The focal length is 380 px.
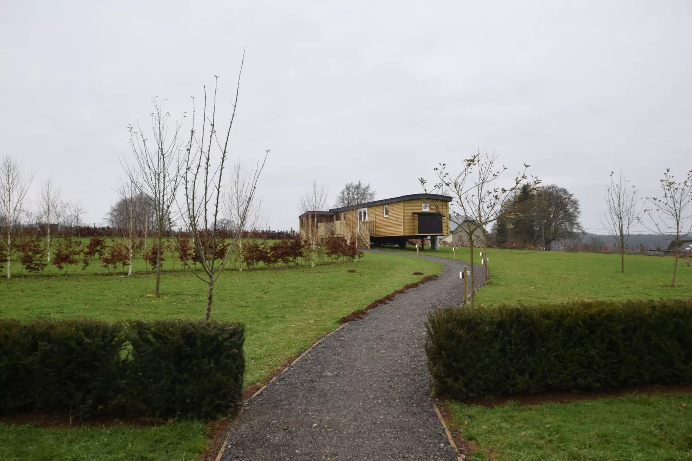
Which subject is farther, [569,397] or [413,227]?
[413,227]

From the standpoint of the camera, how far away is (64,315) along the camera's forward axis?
10070 mm

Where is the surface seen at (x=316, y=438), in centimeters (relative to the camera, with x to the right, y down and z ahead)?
(-33, 234, 425)

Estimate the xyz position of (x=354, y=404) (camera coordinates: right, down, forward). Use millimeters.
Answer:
(118, 2331, 5070)

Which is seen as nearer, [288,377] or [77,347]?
[77,347]

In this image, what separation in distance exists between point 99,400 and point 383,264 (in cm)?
2014

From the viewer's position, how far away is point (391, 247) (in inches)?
1594

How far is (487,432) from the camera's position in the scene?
4363mm

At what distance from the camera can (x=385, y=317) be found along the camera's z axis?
10.2 meters

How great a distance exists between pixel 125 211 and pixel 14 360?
26591 millimetres

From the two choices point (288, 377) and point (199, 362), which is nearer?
point (199, 362)

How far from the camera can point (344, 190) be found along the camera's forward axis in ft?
221

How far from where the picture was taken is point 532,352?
5363 millimetres

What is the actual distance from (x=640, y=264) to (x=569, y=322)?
26.3m

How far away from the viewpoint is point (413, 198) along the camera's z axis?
32844mm

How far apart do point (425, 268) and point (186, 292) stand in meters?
12.9

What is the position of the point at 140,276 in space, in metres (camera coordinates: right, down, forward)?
(-10.45, 2.33, 19.20)

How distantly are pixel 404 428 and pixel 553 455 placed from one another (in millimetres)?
1556

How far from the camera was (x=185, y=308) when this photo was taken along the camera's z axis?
37.7 feet

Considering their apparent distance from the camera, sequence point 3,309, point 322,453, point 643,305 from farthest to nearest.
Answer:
point 3,309 → point 643,305 → point 322,453

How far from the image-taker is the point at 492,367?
5.22 m

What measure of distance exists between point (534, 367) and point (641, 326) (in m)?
1.78

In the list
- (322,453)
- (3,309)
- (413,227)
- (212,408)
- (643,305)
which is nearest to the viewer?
(322,453)
